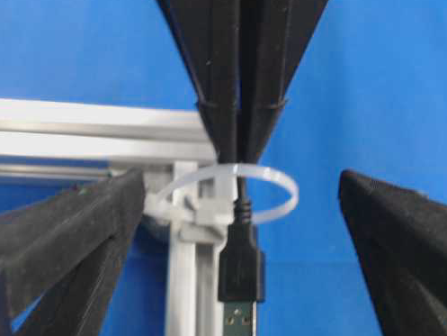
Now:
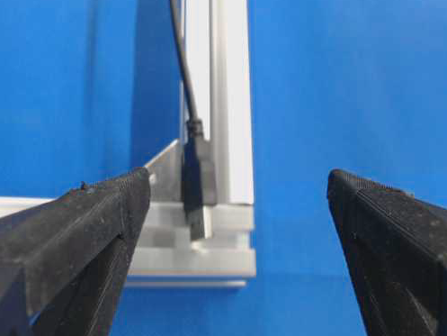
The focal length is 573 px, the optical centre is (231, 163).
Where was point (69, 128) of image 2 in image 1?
out of view
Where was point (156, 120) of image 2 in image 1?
out of view
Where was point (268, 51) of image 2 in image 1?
out of view
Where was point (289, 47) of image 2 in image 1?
out of view
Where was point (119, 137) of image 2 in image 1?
out of view
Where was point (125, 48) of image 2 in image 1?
out of view
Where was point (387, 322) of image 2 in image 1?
on the gripper
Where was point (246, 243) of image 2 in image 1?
out of view
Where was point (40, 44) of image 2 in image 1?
out of view
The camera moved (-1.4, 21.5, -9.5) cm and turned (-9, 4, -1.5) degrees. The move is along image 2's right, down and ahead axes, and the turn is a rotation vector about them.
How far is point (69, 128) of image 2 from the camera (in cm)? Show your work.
Match in image 1: out of view, so can't triangulate
Depth ~ 26.9 cm
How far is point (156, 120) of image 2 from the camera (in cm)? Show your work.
Match in image 1: out of view, so can't triangulate
Depth ~ 27.9 cm
